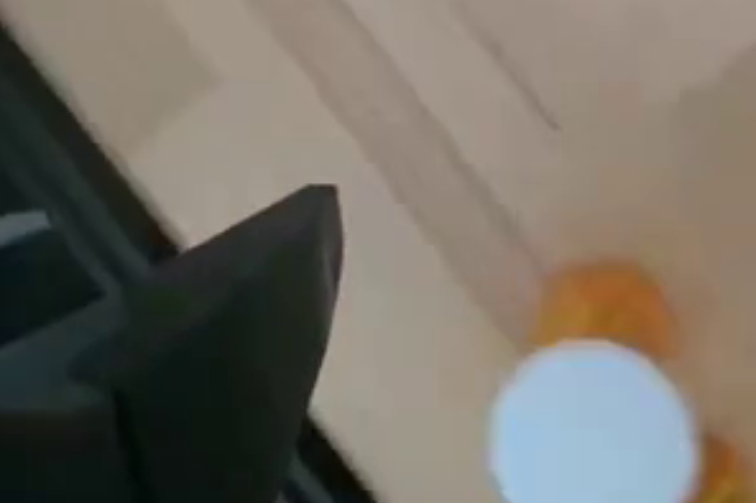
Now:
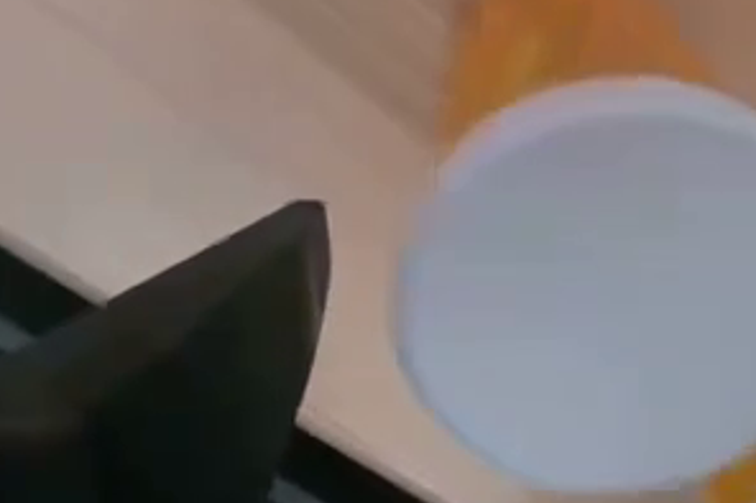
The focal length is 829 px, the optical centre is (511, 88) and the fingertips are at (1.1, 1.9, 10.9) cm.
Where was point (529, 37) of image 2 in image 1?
[585, 305]
